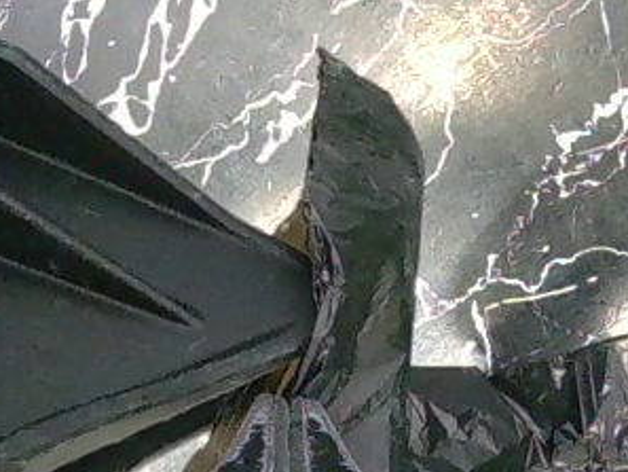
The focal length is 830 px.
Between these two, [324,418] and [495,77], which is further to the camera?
[495,77]

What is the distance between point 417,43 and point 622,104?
0.081 m

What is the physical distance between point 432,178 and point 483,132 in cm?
2.7

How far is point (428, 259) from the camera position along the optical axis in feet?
1.104

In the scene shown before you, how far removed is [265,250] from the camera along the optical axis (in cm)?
16.0

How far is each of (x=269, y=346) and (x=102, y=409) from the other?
0.037 metres

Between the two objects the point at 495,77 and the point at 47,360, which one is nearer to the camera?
the point at 47,360

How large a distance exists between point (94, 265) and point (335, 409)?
5.7 cm

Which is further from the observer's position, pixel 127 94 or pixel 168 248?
pixel 127 94

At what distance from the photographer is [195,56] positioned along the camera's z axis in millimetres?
379

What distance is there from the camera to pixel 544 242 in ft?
1.031

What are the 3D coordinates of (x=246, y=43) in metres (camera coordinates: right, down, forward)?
(-0.029, -0.083, 0.366)

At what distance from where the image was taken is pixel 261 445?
0.115 meters

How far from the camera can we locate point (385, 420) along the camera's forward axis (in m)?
0.176

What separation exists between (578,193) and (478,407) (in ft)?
0.290

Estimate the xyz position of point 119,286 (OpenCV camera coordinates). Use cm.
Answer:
(-3.1, 0.8, 13.3)

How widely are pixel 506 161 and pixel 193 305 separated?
202 mm

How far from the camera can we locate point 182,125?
386 mm

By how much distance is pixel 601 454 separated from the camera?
31.0cm

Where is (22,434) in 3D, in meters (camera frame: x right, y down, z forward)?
(-0.041, 0.028, 0.114)

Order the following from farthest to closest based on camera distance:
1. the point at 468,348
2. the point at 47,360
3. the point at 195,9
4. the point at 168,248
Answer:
the point at 195,9
the point at 468,348
the point at 168,248
the point at 47,360

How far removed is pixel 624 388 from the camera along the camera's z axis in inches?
11.92

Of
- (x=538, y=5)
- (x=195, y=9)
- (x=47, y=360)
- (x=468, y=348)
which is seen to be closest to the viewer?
(x=47, y=360)
